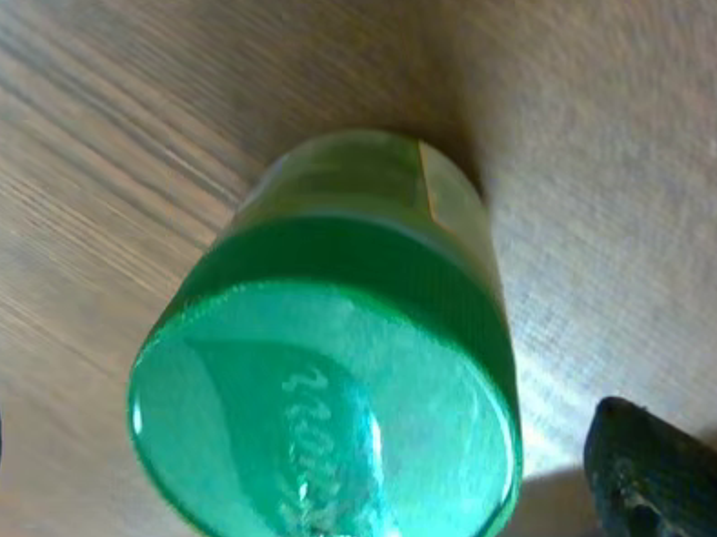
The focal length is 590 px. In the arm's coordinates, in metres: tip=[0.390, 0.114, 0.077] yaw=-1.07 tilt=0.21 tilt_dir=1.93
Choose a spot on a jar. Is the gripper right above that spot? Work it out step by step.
Jar: pixel (326, 388)
Where the gripper would land: (275, 429)
Offset right in the picture: about 0.008 m
Offset up in the picture: about 0.010 m
Picture right, in the arm's axes = (cos(yaw), sin(yaw)) = (cos(-1.07), sin(-1.07)) = (0.480, -0.877)
Picture up, in the arm's axes = (-sin(yaw), cos(yaw)) = (0.877, 0.480)
Move = offset right * picture right + offset up * picture up = 0.008 * (0.480, -0.877) + 0.010 * (0.877, 0.480) = (0.013, -0.002) m
Goal = tip + move = (0.390, 0.114) + (0.013, -0.002) = (0.403, 0.112) m
Distance to move = sqrt(0.013^2 + (-0.002)^2) = 0.013 m
Lined up (within 0.02 m)? 0.013 < 0.02, so yes
